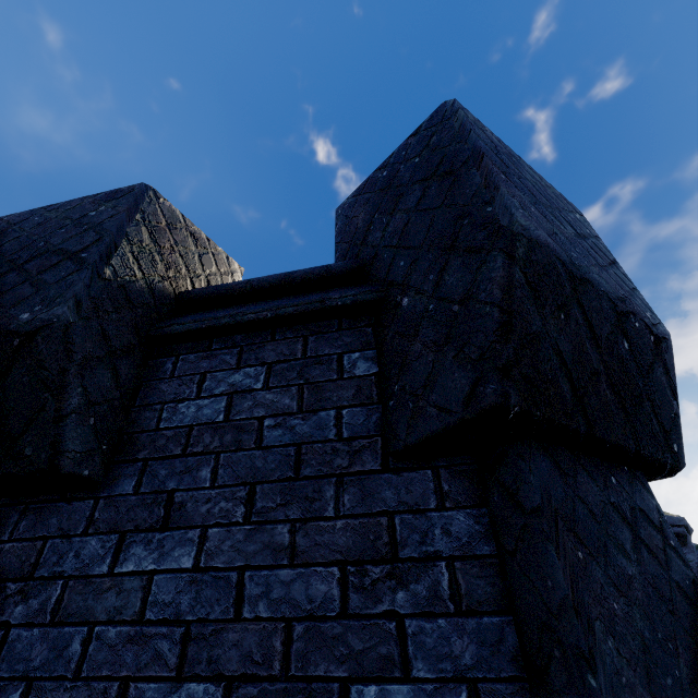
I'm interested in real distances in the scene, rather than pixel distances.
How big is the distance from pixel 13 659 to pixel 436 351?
192 cm

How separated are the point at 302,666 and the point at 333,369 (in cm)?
109

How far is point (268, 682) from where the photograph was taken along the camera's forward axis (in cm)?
109

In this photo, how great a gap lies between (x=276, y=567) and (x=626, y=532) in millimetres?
1250

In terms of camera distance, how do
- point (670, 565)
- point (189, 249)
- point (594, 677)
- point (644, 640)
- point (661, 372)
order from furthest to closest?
point (189, 249), point (661, 372), point (670, 565), point (644, 640), point (594, 677)

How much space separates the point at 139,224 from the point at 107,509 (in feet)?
5.16

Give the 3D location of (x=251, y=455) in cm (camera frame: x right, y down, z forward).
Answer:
(-43, 47, 154)

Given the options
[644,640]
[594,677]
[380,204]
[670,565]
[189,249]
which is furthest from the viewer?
[189,249]

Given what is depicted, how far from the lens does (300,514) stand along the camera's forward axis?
1353 mm

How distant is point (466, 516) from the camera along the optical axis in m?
1.23

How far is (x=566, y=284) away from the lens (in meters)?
1.35

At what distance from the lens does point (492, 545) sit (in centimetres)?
117

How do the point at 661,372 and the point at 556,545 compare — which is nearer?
the point at 556,545

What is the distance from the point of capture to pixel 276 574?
49.3 inches

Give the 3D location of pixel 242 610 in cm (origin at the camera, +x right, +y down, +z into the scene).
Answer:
(-37, 91, 121)

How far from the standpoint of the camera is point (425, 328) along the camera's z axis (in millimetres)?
1440

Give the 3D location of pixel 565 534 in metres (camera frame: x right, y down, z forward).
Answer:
(0.64, 0.55, 1.03)

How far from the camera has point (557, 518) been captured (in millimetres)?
1054

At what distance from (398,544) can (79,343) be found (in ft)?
5.31

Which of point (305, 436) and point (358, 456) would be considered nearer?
point (358, 456)

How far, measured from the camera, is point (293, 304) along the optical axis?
1897mm

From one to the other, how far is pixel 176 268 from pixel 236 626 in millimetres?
2076

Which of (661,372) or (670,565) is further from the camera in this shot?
(661,372)
